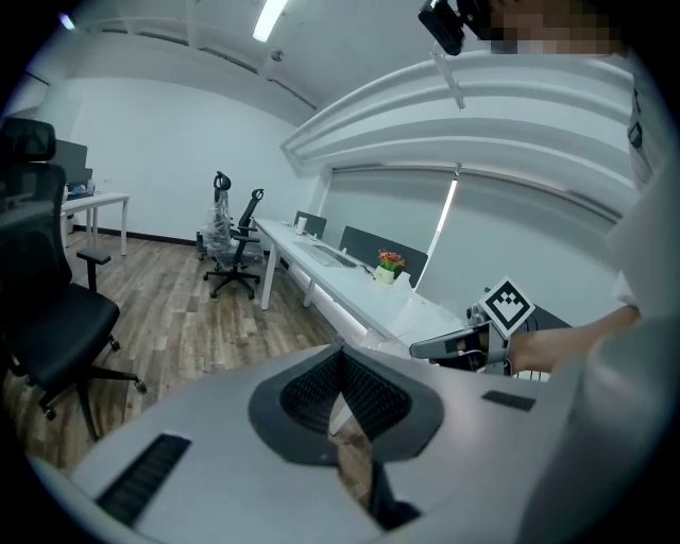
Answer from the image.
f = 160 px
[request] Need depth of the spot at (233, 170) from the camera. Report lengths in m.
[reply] Approximately 2.035 m
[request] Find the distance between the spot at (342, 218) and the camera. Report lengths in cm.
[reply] Approximately 200.4 cm
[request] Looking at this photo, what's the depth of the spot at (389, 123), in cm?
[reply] Approximately 113.9 cm
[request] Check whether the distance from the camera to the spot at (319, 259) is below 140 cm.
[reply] Yes
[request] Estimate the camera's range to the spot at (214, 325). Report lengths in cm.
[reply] Approximately 103.7 cm
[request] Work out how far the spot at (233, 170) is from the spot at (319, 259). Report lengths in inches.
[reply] Approximately 96.5 in
